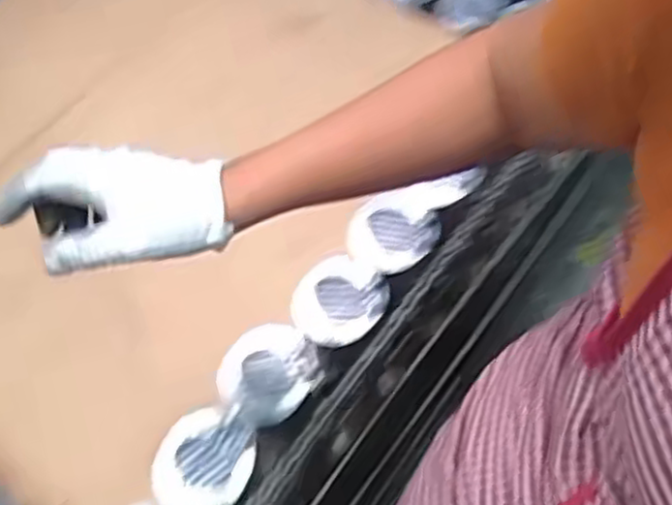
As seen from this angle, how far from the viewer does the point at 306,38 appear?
1.048 metres

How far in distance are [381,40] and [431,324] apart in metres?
0.414

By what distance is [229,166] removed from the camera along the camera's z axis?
49.2 cm

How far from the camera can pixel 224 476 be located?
2.246 ft

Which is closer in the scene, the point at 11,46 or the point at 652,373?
the point at 652,373

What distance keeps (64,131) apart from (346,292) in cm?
42.8

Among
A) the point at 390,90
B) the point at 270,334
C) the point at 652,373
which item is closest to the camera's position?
the point at 652,373

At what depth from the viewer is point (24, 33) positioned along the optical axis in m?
1.316

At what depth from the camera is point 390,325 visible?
765 millimetres

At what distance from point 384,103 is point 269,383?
351 millimetres

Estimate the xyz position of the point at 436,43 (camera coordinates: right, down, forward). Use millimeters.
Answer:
(143, -298, 1056)

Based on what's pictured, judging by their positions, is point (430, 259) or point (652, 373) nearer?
point (652, 373)

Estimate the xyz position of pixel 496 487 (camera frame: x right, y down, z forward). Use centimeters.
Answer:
(10.3, 15.0, 47.1)

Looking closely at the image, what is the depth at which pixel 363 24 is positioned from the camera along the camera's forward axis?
1061mm

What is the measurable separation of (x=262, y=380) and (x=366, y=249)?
6.67 inches

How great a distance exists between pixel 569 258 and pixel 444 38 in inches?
16.74

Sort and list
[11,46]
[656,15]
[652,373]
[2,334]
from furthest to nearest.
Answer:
[11,46]
[2,334]
[652,373]
[656,15]

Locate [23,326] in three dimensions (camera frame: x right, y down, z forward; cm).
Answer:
(-38.1, 9.0, 91.3)

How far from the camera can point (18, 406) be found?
896 mm

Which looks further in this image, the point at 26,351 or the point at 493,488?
the point at 26,351

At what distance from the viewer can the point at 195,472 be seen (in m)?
0.687

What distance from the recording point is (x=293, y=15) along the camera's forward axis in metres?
1.087

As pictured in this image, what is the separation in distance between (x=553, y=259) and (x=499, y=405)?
752 mm
